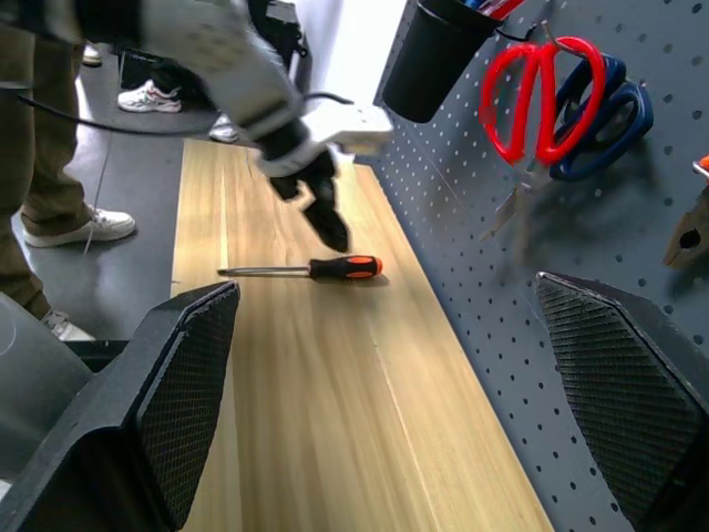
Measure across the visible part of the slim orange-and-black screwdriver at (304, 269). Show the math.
True size ≈ 17.3 cm
Edge pixels: (221, 275), (381, 265)
Size in pixels = √((381 - 221)² + (275 - 265)²) = 160 px
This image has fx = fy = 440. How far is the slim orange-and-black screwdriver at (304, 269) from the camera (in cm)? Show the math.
Distance from the camera = focal length · true size / size in pixels = 440 · 17.3 / 160 = 47.6 cm
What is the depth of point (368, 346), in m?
0.431
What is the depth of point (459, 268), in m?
0.503
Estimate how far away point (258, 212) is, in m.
0.547
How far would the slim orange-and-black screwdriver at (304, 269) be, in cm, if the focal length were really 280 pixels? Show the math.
Distance from the camera = focal length · true size / size in pixels = 280 · 17.3 / 160 = 30.3 cm
